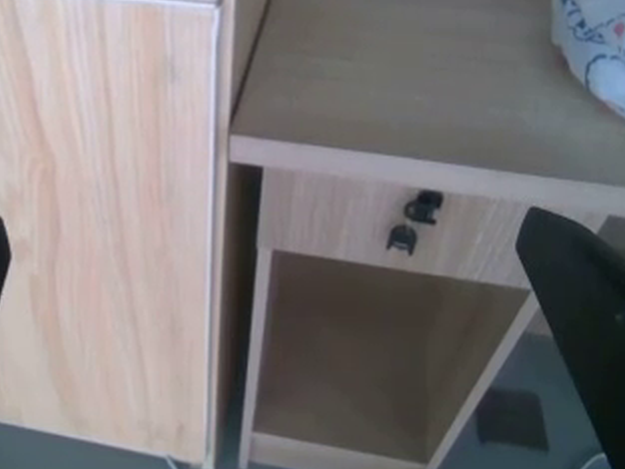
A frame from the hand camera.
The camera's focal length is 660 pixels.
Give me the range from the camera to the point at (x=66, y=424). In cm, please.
94.5 centimeters
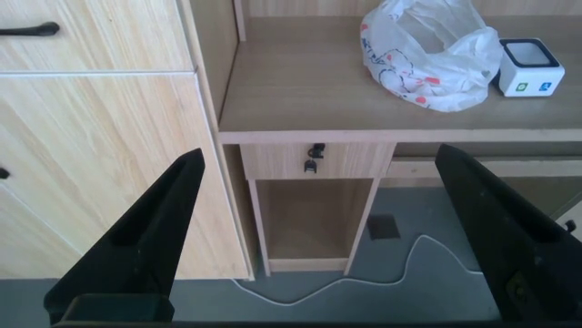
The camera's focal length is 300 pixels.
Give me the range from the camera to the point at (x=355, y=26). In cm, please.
74.5 centimeters
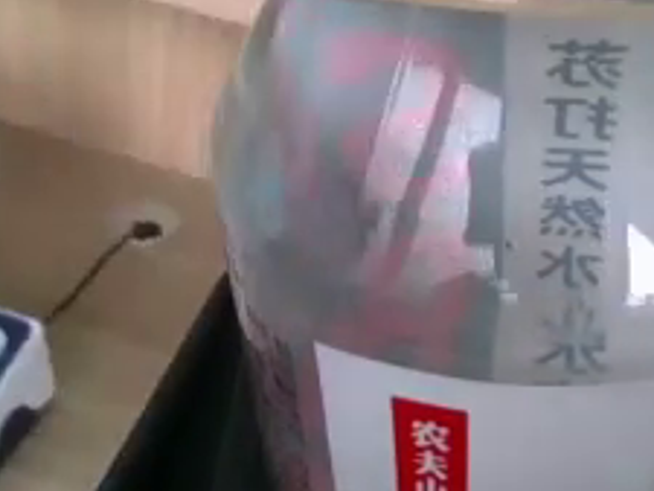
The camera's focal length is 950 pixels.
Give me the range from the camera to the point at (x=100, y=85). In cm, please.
82.3 centimeters
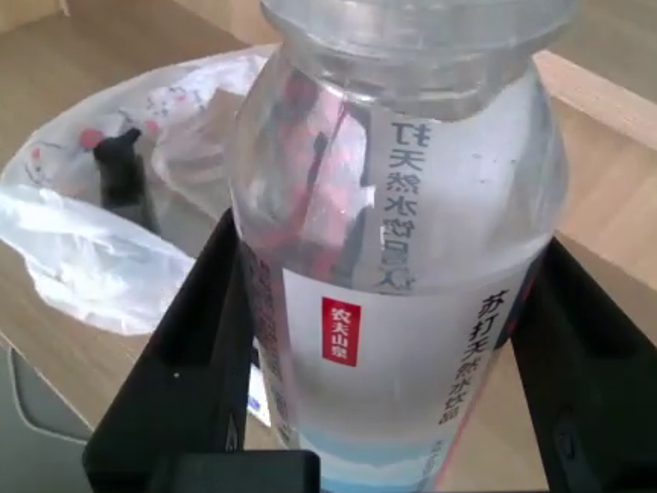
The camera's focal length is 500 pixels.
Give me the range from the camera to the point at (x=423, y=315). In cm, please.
8.2 centimeters
